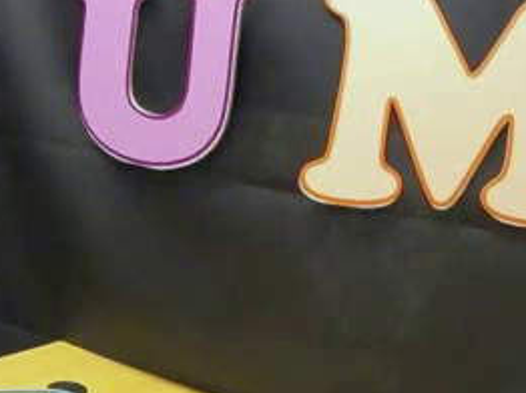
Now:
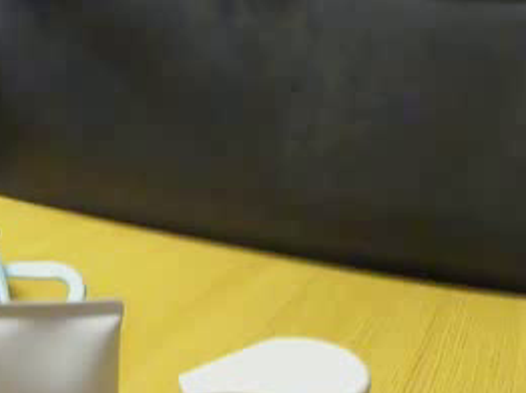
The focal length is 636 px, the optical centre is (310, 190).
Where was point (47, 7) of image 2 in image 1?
[145, 190]
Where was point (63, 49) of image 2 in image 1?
[158, 232]
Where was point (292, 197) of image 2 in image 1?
[361, 392]
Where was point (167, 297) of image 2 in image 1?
out of view
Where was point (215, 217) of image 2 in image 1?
out of view
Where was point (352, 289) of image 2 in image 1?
out of view
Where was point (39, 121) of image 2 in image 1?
[131, 294]
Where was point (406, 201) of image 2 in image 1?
out of view
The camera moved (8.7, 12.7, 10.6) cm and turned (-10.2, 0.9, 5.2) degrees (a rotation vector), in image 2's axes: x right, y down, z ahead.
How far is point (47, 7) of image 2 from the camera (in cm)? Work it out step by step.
Same point in image 1: (145, 190)
Lens distortion: too large to triangulate
Depth ≈ 66.6 cm
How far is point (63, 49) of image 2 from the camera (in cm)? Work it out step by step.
Same point in image 1: (158, 232)
Lens distortion: too large to triangulate
Depth ≈ 67.7 cm
